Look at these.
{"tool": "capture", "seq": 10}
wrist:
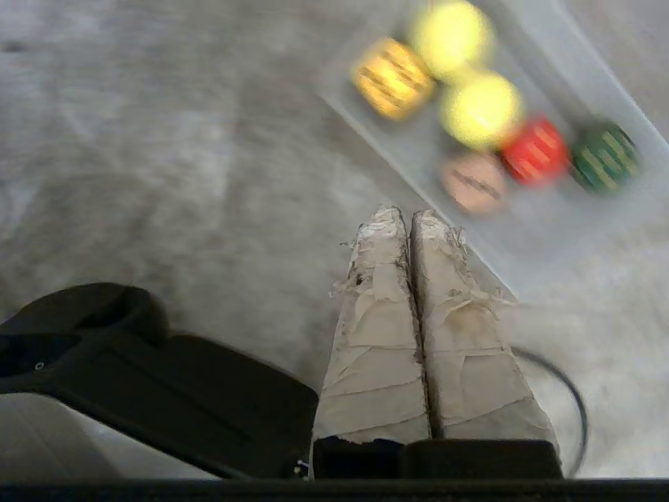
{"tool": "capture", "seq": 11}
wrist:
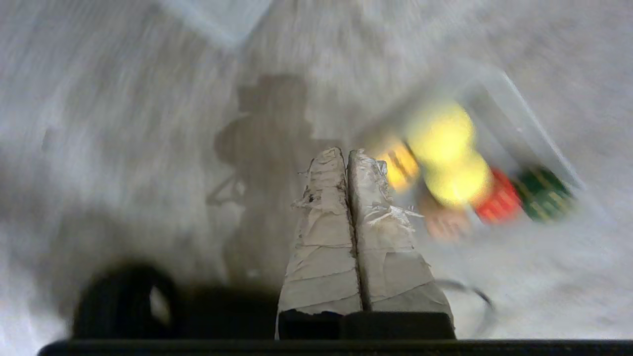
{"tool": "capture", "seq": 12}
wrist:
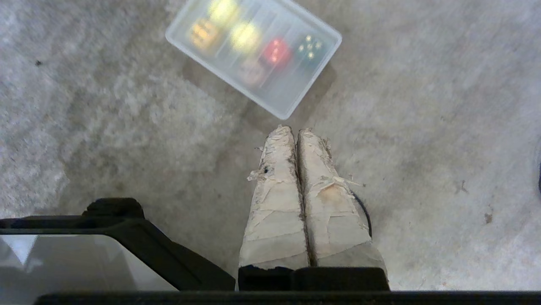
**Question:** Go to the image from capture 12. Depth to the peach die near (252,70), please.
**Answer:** 49.7 cm

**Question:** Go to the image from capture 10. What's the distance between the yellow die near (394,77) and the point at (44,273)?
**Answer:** 45.3 cm

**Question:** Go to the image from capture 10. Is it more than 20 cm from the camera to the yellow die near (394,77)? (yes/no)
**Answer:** yes

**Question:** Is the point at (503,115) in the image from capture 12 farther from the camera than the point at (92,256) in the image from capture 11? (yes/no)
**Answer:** yes

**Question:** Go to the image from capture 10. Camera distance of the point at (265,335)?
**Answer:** 53.1 cm

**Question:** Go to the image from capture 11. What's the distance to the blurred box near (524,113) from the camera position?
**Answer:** 33.9 cm

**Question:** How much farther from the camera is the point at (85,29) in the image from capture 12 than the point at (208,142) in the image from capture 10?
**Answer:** 10.5 cm

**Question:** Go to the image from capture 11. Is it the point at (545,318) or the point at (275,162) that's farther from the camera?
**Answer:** the point at (545,318)

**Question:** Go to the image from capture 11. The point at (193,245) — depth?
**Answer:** 45.1 cm

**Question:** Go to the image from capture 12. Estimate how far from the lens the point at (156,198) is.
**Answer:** 56.9 cm

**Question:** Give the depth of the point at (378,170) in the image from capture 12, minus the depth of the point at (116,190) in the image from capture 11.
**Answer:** 15.6 cm

